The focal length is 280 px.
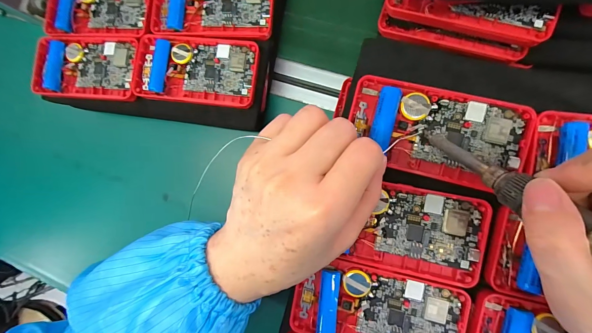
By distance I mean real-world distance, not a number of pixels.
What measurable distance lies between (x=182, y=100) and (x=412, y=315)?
0.268 m

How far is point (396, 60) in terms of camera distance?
0.708ft

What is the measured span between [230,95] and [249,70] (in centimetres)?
2.9

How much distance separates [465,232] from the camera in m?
0.197

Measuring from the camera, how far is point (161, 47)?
0.272 m

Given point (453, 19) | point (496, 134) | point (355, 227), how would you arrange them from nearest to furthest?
point (355, 227) → point (496, 134) → point (453, 19)

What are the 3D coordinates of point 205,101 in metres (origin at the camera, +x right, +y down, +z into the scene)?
(-0.087, -0.062, 0.271)

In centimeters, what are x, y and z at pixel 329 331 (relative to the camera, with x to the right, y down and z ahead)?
(2.5, 12.0, 20.5)

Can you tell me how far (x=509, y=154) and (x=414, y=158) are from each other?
62mm

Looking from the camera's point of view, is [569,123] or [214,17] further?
[214,17]

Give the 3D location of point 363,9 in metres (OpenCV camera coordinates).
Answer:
(0.072, -0.166, 0.299)

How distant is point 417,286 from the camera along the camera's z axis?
0.205 metres

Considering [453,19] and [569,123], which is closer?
[569,123]

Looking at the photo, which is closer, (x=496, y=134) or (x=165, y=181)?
(x=496, y=134)

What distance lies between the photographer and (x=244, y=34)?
267mm

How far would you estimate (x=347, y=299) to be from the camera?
0.209 m

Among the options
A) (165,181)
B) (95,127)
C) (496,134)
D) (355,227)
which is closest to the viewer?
(355,227)

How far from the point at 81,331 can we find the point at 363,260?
0.186 metres

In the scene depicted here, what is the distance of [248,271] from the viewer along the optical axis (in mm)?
160

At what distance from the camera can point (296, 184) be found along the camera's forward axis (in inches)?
5.29

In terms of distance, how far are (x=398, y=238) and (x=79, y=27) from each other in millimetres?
369

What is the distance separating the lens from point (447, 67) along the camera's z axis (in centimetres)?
20.9

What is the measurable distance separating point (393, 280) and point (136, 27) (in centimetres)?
33.0
